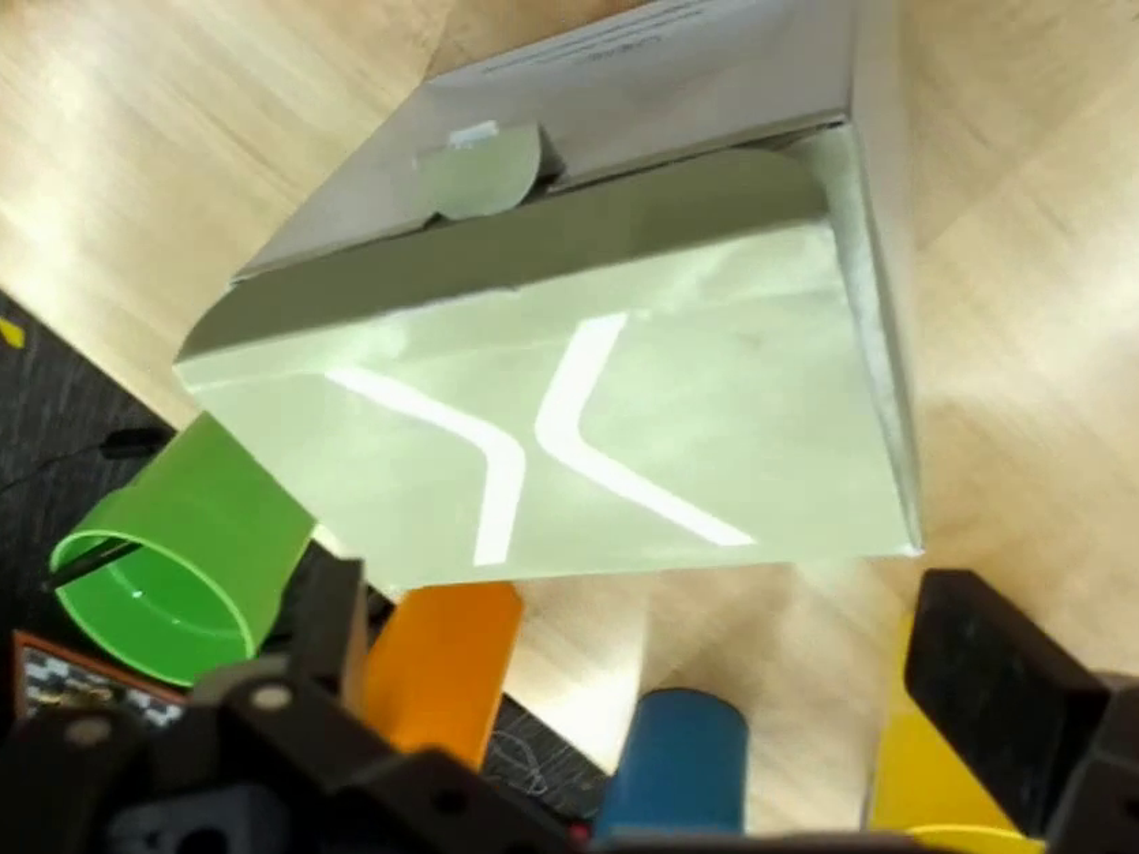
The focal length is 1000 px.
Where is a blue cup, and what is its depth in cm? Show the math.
Pixel: (677, 764)
Edges: (618, 765), (746, 765)
Span in pixels = 746 - 618 = 128 px
Actual span ≈ 6.6 cm
Depth = focal length × actual span / span in pixels = 1000 × 6.6 / 128 = 51.6 cm
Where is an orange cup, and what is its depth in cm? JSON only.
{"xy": [442, 667], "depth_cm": 48.7}
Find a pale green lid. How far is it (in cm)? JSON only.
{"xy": [539, 408], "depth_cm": 22.5}
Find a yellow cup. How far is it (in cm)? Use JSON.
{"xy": [926, 764], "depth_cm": 38.9}
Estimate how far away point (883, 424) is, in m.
0.212
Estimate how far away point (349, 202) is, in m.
0.272
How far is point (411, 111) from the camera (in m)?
0.333
